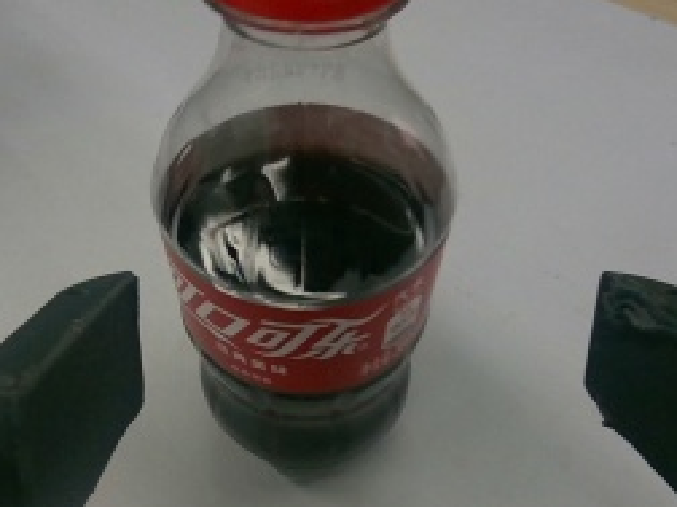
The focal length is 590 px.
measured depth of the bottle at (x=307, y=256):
4.9 inches
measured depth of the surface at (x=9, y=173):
10.5 inches
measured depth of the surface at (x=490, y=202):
10.3 inches
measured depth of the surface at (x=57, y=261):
9.1 inches
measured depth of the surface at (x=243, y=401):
6.1 inches
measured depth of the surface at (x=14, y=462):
2.4 inches
